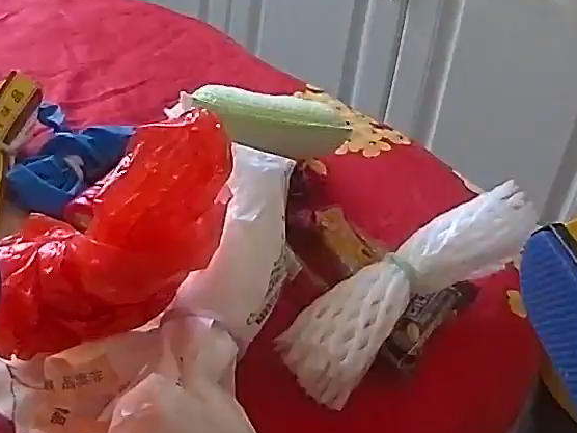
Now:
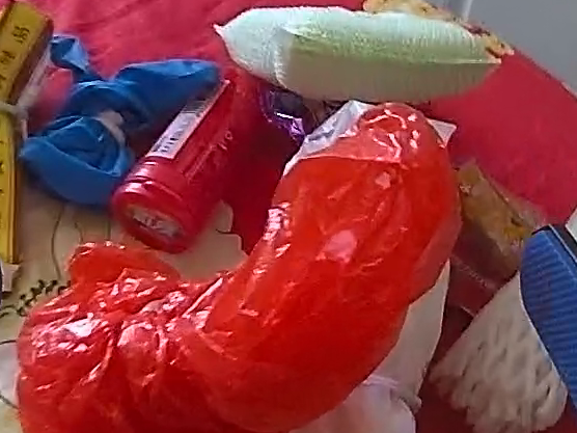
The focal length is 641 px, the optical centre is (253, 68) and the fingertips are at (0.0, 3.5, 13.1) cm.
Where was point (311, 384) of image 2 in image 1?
[140, 266]
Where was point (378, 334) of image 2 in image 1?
[175, 241]
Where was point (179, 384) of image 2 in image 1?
[68, 272]
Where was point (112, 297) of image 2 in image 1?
[43, 236]
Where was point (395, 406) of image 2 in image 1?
[219, 333]
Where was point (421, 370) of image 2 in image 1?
[249, 322]
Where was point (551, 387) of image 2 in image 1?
[351, 348]
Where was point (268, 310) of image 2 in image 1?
[115, 214]
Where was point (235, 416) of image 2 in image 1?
[95, 289]
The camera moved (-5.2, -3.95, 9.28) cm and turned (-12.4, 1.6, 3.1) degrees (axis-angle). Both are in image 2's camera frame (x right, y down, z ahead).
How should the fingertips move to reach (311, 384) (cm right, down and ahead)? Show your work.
Same point in image 1: (140, 266)
Lens distortion: large, but it mostly cancels out here
Without the rotation = (140, 266) rotated by (12.4, -1.6, -3.1) degrees = (133, 128)
Disparity in y = 128 - 384 = -256 px
Pixels from centre = 128 - 68 = 60 px
Depth = (focal length · move down - pixels from centre · move ahead) / disparity = (641 · (-3.95) - 60 · 9.28) / (-256) = (-2531.95 - 556.8) / (-256) = -3088.75 / (-256) = 12.1 cm
Right of the camera ≈ 1.2 cm
Down from the camera ≈ 6.6 cm
Offset = (right, down, depth) - fingertips = (1.2, 6.6, 12.1) - (0.0, 3.5, 13.1) = (1.2, 3.1, -1.0) cm
Between the fingers? no
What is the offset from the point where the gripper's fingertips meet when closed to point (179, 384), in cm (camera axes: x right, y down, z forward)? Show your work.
Same point in image 1: (68, 272)
Lens distortion: large, but it mostly cancels out here
Without the rotation = (68, 272) rotated by (12.4, -1.6, -3.1) degrees = (64, 138)
Disparity in y = 138 - 384 = -246 px
Pixels from centre = 138 - 68 = 70 px
Depth = (focal length · move down - pixels from centre · move ahead) / disparity = (641 · (-3.95) - 70 · 9.28) / (-246) = (-2531.95 - 649.6) / (-246) = -3181.55 / (-246) = 12.9 cm
Right of the camera ≈ -1.6 cm
Down from the camera ≈ 7.0 cm
Offset = (right, down, depth) - fingertips = (-1.6, 7.0, 12.9) - (0.0, 3.5, 13.1) = (-1.6, 3.5, -0.2) cm
Between the fingers? no
